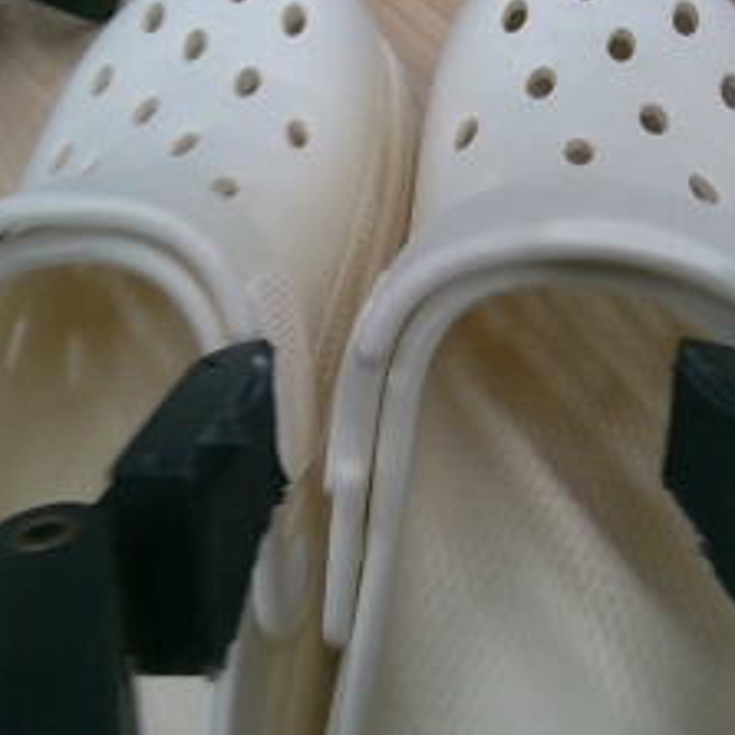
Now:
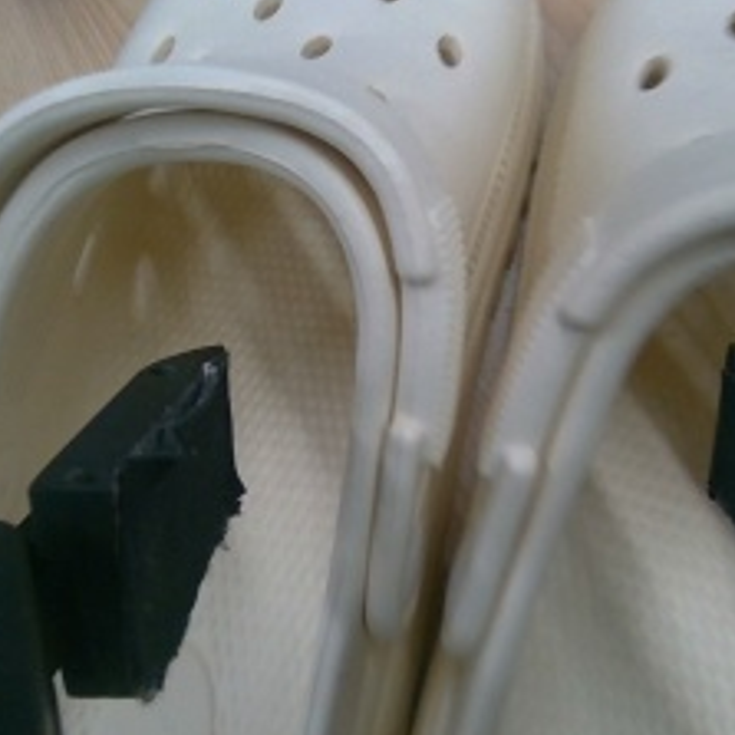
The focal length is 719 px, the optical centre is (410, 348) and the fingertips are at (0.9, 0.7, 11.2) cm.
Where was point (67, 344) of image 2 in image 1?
[5, 418]
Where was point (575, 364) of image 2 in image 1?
[380, 391]
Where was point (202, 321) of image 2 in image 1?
[127, 383]
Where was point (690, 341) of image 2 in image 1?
[546, 351]
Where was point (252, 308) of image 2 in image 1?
[169, 367]
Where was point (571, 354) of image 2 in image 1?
[375, 384]
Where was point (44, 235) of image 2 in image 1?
out of view
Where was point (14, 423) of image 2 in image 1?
out of view
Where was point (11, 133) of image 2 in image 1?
out of view
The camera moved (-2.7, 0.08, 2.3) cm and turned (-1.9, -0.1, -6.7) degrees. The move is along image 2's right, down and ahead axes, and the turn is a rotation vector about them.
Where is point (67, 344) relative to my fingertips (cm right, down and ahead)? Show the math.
Match in image 1: (5, 418)
Lens distortion: small
Without the rotation = (5, 418) rotated by (1.9, 0.1, 6.7) degrees = (3, 347)
Parallax in x = 3 - 67 = -64 px
Pixels from centre = 3 - 410 = -407 px
Depth = (focal length * move right - pixels from centre * move ahead) / parallax = (719 * (-2.7) - (-407) * 2.3) / (-64) = (-1941.3 - (-936.1)) / (-64) = -1005.2 / (-64) = 15.7 cm
Right of the camera = (x - centre x) * depth / focal length = (67 - 410) * 15.7 / 719 = -7.5 cm
Down from the camera = (y - centre y) * depth / focal length = (344 - 348) * 15.7 / 719 = -0.1 cm
From the fingertips = (right, down, depth) - fingertips = (-7.5, -0.1, 15.7) - (0.9, 0.7, 11.2) = (-8.4, -0.8, 4.5) cm
Is that point where the fingertips would close? no
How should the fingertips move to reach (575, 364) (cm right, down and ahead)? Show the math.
Match in image 1: (380, 391)
Lens distortion: small
Without the rotation = (380, 391) rotated by (1.9, 0.1, 6.7) degrees = (378, 363)
Parallax in x = 378 - 575 = -197 px
Pixels from centre = 378 - 410 = -32 px
Depth = (focal length * move right - pixels from centre * move ahead) / parallax = (719 * (-2.7) - (-32) * 2.3) / (-197) = (-1941.3 - (-73.6)) / (-197) = -1867.7 / (-197) = 9.5 cm
Right of the camera = (x - centre x) * depth / focal length = (575 - 410) * 9.5 / 719 = 2.2 cm
Down from the camera = (y - centre y) * depth / focal length = (364 - 348) * 9.5 / 719 = 0.2 cm
From the fingertips = (right, down, depth) - fingertips = (2.2, 0.2, 9.5) - (0.9, 0.7, 11.2) = (1.3, -0.5, -1.7) cm
Is that point where the fingertips would close? yes
